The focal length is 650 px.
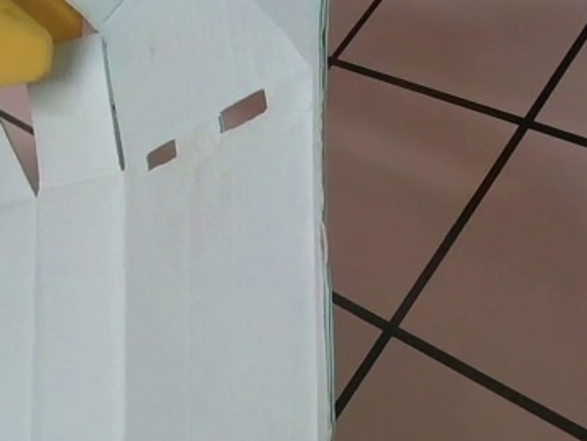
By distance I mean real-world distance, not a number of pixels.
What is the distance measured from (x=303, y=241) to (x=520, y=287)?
0.121 m

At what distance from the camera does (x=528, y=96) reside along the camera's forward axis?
265 mm

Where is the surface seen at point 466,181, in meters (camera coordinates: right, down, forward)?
(0.068, -0.015, 0.254)

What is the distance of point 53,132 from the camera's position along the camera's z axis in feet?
0.708

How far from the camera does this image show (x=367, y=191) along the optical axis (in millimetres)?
268

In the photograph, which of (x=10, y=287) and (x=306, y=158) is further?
(x=10, y=287)

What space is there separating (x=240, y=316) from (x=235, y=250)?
0.61 inches

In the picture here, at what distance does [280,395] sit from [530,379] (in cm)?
11.2

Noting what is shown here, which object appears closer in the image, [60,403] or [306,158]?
[306,158]

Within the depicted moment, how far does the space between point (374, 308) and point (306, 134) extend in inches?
4.61

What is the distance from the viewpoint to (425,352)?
0.734ft

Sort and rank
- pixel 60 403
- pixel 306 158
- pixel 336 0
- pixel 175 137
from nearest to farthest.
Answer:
pixel 306 158
pixel 175 137
pixel 60 403
pixel 336 0

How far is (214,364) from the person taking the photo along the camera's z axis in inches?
5.88

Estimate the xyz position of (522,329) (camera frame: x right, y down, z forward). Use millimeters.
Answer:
(78, 37, 216)

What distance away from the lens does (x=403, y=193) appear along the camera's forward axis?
26.1 cm

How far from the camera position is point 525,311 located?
0.219 m

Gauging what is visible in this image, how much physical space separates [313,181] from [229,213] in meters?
0.028

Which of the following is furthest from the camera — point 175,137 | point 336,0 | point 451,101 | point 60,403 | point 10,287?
point 336,0

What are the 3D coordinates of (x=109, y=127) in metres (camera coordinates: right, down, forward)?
(-0.057, -0.028, 0.205)

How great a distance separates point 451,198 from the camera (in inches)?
9.94

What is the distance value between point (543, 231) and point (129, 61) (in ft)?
0.498

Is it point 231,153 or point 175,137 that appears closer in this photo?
point 231,153

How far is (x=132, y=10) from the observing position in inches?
7.36
